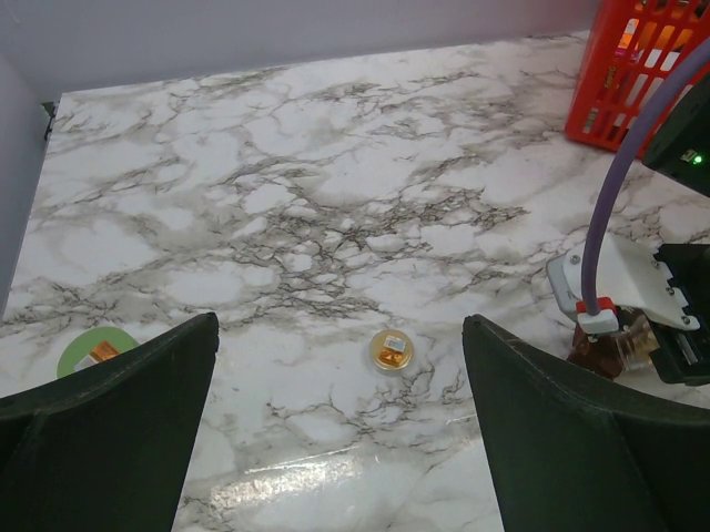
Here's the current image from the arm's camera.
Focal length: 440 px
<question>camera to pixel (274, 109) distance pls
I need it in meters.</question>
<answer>0.578</answer>
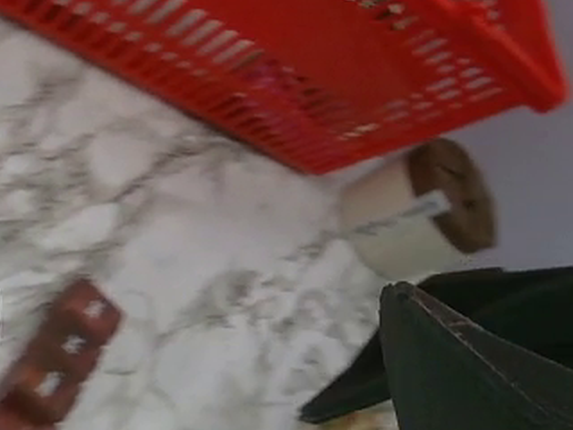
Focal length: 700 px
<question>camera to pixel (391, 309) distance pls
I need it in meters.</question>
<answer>0.146</answer>
